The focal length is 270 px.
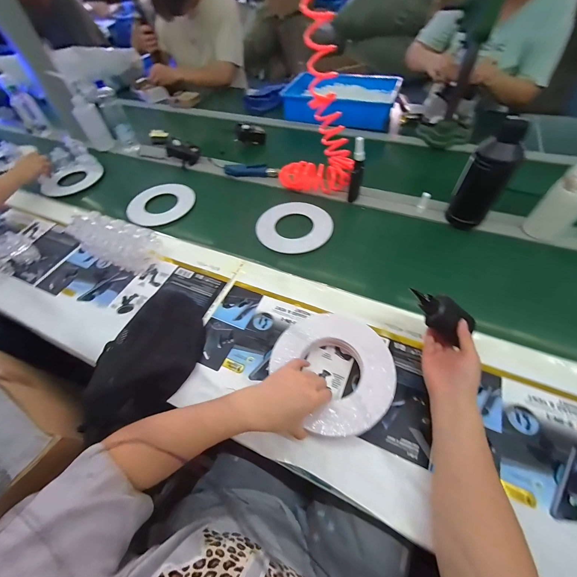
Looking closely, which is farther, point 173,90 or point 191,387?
point 173,90

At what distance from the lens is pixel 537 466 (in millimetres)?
376

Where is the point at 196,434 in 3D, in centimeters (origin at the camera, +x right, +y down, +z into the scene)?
(-12.0, 19.2, 34.3)

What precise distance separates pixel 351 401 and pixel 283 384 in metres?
0.114

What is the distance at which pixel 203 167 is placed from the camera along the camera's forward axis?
92.5cm

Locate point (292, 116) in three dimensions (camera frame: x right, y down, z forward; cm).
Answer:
(1.3, -67.7, 107.5)

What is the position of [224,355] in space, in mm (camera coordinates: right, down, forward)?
(-122, 127, 501)

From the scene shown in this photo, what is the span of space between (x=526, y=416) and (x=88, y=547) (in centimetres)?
56.7

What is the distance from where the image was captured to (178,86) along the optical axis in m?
1.311

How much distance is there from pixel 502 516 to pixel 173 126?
148.0cm

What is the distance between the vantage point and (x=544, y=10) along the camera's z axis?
896 mm

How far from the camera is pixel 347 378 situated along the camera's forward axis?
0.461 meters

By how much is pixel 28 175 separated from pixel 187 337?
80.2 cm

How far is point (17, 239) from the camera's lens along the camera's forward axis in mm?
721

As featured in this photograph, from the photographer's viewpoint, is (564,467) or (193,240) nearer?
(564,467)

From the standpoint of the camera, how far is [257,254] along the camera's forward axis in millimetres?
999

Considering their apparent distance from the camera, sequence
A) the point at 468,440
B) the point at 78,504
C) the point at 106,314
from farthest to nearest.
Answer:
the point at 106,314 > the point at 468,440 > the point at 78,504

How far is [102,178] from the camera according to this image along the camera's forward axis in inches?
37.21

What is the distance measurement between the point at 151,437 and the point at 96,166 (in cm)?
97.7

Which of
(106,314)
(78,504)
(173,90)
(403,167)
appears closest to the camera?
(78,504)

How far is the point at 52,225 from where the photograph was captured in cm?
77.1

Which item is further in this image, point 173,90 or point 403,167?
point 173,90

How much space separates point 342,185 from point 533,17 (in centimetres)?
88.5
